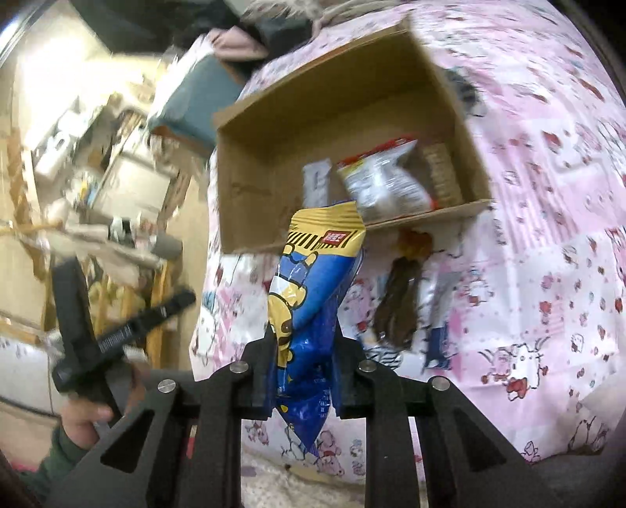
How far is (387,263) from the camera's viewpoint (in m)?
0.252

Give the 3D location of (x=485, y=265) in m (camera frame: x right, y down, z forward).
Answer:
(0.173, 0.005, 0.181)

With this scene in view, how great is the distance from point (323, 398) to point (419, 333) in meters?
0.151

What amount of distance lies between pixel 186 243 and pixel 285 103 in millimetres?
1668

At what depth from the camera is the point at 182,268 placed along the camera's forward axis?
62.72 inches

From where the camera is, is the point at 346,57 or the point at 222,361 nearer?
the point at 346,57

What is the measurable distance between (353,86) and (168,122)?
484 millimetres

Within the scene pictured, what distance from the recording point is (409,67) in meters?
0.181

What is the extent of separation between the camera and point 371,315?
0.243 metres

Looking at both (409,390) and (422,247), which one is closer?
(409,390)

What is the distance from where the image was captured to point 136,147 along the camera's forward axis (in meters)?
2.036

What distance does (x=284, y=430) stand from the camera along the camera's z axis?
0.811 ft

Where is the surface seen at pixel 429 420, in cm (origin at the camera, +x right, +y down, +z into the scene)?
(3.9, 5.0, 5.5)

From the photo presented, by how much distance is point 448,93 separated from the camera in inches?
5.05

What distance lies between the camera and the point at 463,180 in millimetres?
188

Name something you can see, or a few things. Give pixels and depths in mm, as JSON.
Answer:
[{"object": "dark brown packet", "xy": [397, 308], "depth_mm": 221}, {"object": "blue-and-yellow snack bag", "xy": [308, 289], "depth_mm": 96}, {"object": "open cardboard box", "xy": [250, 218], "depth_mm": 321}, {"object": "white crinkled snack bag", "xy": [381, 181], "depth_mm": 209}]

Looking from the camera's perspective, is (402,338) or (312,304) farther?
(402,338)

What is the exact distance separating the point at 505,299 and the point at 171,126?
0.711 meters
